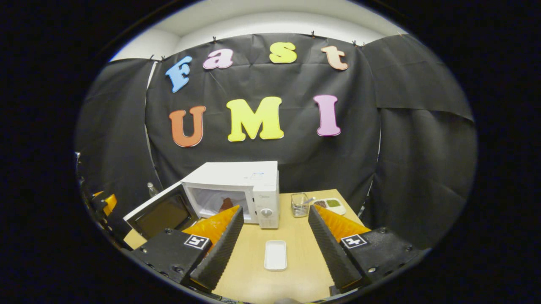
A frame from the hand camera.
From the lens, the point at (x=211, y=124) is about 809 mm away.
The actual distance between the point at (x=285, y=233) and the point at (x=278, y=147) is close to 587 mm.
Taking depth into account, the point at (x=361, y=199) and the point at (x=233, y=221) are 1209 mm apart.
